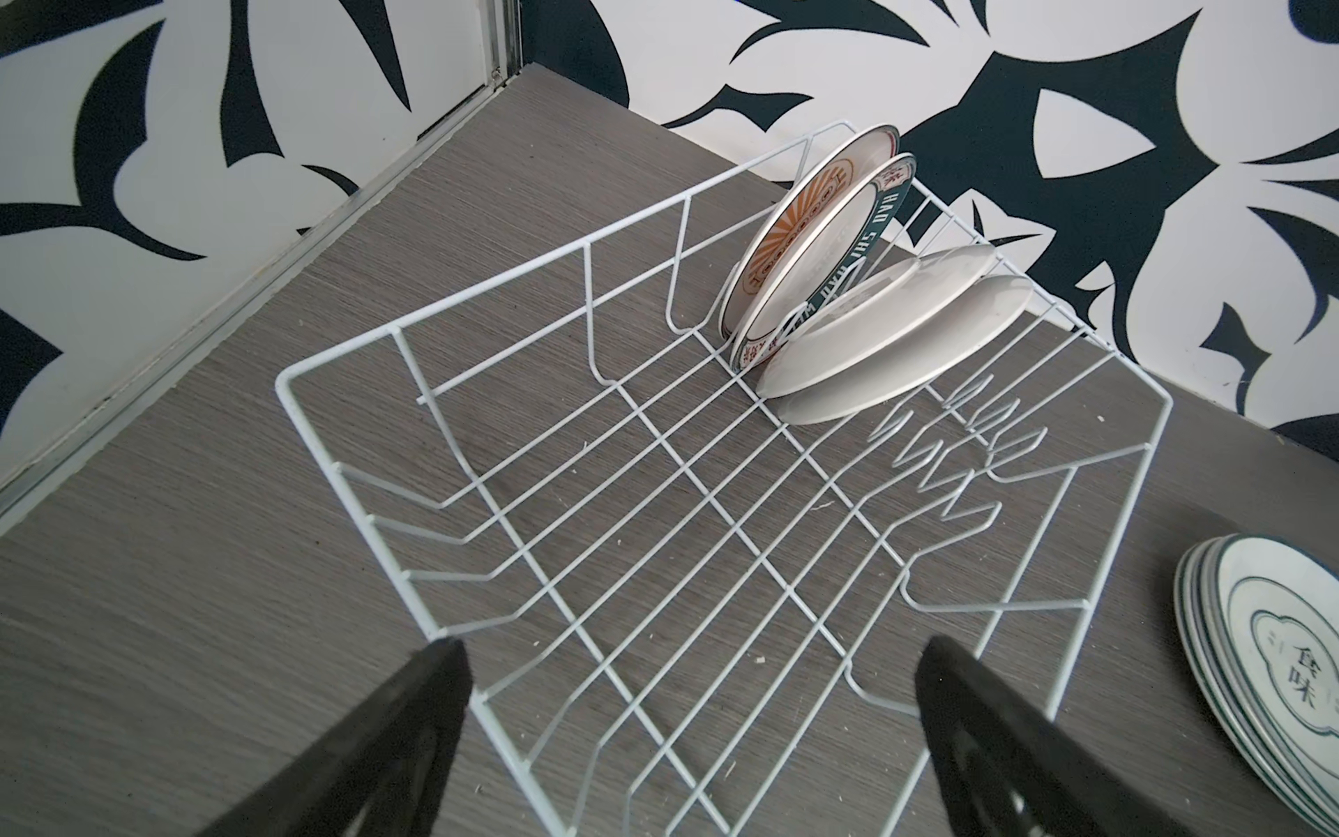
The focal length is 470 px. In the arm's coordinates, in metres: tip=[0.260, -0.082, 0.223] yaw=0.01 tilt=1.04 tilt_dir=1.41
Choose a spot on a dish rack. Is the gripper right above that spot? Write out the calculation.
Dish rack: at (778, 527)
Where the gripper would land: (584, 695)
Error right in the image: about 0.130 m
Error up in the image: about 0.099 m
Image right, in the arm's axes = (cos(yaw), sin(yaw)) = (cos(0.01), sin(0.01)) = (1.000, 0.010)
Image up, in the arm's axes = (-sin(yaw), cos(yaw)) = (-0.010, 1.000)
Move = error right * image right + error up * image up = 0.130 * (1.000, 0.010) + 0.099 * (-0.010, 1.000) = (0.129, 0.100) m
New position = tip + move = (0.260, -0.082) + (0.129, 0.100) = (0.389, 0.018) m
Distance to move = sqrt(0.129^2 + 0.100^2) = 0.163 m
Lined up (within 0.02 m)? 0.163 >= 0.02, so no
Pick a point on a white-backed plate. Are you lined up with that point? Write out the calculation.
White-backed plate: at (978, 315)
Where the gripper would land: (584, 695)
Error right in the image: about 0.188 m
Error up in the image: about 0.169 m
Image right, in the arm's axes = (cos(yaw), sin(yaw)) = (cos(0.01), sin(0.01)) = (1.000, 0.010)
Image up, in the arm's axes = (-sin(yaw), cos(yaw)) = (-0.010, 1.000)
Move = error right * image right + error up * image up = 0.188 * (1.000, 0.010) + 0.169 * (-0.010, 1.000) = (0.186, 0.171) m
New position = tip + move = (0.260, -0.082) + (0.186, 0.171) = (0.446, 0.089) m
Distance to move = sqrt(0.186^2 + 0.171^2) = 0.253 m
Lined up (within 0.02 m)? 0.253 >= 0.02, so no
